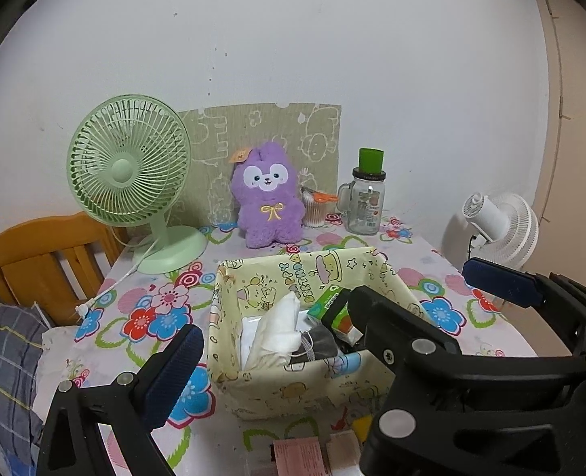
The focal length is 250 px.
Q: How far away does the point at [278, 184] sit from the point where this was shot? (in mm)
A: 483mm
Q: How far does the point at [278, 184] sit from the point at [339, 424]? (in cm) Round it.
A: 42cm
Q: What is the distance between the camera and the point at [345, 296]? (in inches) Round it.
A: 11in
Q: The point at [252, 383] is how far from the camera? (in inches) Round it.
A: 6in
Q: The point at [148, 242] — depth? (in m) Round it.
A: 0.47m
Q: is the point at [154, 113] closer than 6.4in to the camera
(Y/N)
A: N
